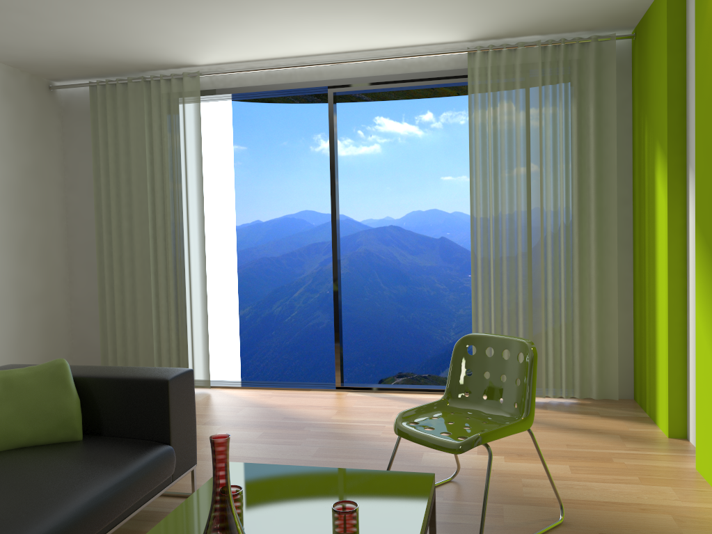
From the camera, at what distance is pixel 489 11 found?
12.8 feet

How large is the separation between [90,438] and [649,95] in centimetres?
375

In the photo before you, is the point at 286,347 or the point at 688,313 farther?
the point at 286,347

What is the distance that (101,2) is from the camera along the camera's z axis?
361cm

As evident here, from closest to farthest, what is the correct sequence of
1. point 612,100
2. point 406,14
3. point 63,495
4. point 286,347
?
1. point 63,495
2. point 406,14
3. point 612,100
4. point 286,347

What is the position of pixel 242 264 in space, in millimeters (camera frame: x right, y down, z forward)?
(-1990, -49, 10827)

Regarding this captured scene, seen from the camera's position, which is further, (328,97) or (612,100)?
(328,97)

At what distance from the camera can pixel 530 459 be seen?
3333mm

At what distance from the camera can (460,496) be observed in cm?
288

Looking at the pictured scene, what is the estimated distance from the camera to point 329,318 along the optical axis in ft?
36.7

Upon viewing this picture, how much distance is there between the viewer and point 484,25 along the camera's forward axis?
4.16 m

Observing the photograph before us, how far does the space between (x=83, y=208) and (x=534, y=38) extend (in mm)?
3963

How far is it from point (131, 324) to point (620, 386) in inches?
154

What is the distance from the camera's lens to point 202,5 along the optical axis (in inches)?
146

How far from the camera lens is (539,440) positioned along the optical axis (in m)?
3.65

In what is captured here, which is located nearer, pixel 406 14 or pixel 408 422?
pixel 408 422

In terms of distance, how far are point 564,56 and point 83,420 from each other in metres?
3.82

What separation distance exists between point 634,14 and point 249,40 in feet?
8.49

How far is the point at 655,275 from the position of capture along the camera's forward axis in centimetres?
385

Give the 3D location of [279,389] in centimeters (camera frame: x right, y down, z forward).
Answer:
(-63, 101, 507)

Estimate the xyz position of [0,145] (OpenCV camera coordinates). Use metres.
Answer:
(-2.72, -0.93, 4.72)

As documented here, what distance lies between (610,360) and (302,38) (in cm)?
316

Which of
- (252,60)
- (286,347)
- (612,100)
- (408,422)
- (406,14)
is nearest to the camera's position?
(408,422)
